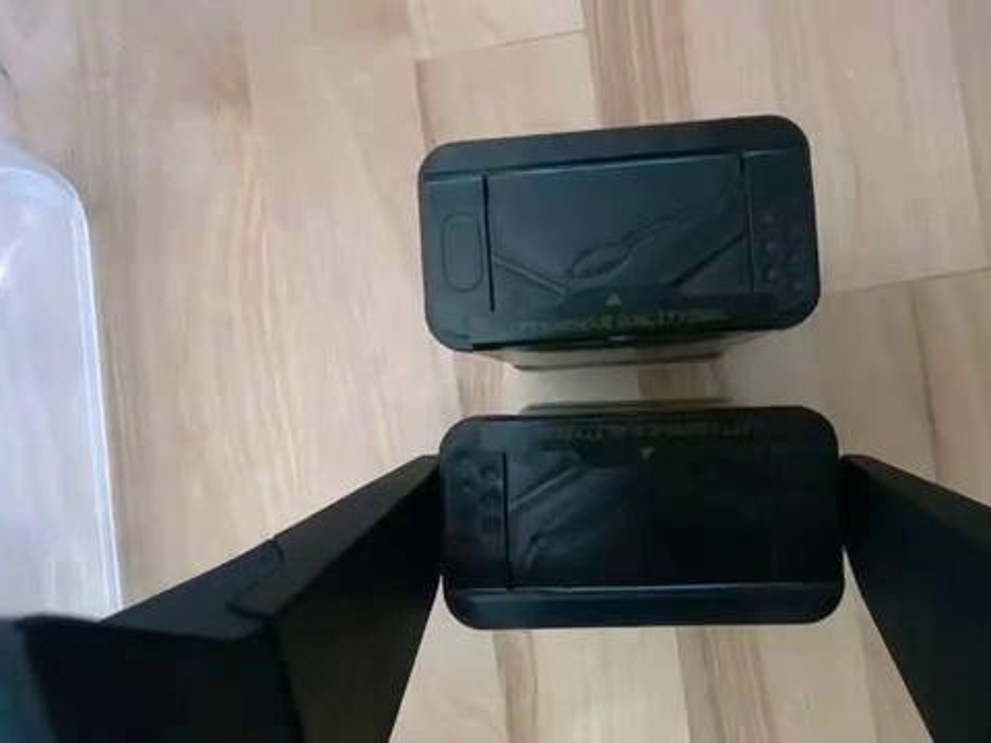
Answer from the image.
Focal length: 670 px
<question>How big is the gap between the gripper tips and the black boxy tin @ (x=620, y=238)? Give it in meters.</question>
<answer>The gap is 0.042 meters.</answer>
